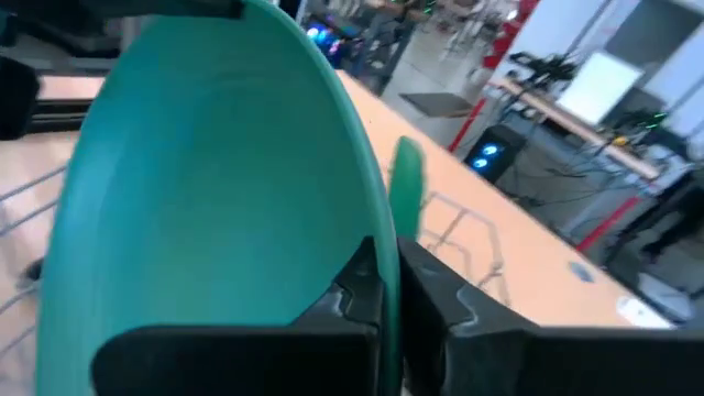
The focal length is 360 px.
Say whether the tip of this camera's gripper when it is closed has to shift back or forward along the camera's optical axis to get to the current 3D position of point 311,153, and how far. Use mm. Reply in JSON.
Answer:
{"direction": "forward", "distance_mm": 26}

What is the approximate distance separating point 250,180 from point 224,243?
0.108 ft

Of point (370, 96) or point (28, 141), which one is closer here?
point (28, 141)

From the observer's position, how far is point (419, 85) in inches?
178.11

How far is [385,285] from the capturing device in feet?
0.270

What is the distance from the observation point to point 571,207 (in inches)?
116.18

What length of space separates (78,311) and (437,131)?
354.9 cm

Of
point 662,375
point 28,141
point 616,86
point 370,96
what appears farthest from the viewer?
point 616,86

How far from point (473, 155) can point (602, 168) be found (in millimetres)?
996

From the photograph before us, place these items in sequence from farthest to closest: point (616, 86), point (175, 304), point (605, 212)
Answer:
point (605, 212) → point (616, 86) → point (175, 304)

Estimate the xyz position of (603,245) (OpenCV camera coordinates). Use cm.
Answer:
(202.7, 40.3, 284.3)

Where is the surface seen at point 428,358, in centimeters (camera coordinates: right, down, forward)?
(1.5, 3.3, 7.1)

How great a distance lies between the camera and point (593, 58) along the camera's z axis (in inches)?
100.54

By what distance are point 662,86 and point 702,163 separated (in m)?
0.667

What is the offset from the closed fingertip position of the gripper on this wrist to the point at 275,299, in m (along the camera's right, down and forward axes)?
(-0.042, 0.025, 0.040)

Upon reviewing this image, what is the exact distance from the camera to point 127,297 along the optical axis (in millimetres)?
179

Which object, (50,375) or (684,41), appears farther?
(684,41)

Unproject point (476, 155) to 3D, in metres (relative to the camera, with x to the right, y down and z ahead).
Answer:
(0.959, -0.307, 2.724)

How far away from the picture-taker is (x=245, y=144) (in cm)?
15.9

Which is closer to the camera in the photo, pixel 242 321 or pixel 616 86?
pixel 242 321

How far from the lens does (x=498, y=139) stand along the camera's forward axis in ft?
8.616

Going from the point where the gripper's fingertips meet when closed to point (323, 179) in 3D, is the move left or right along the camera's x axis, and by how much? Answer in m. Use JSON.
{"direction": "left", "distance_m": 0.021}

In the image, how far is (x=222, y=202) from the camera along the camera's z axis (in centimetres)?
16.8

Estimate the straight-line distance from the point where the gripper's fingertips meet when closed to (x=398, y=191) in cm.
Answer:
31.2

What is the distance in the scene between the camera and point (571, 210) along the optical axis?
294.6cm

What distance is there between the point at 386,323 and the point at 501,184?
327.8cm

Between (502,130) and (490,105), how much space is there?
1.019ft
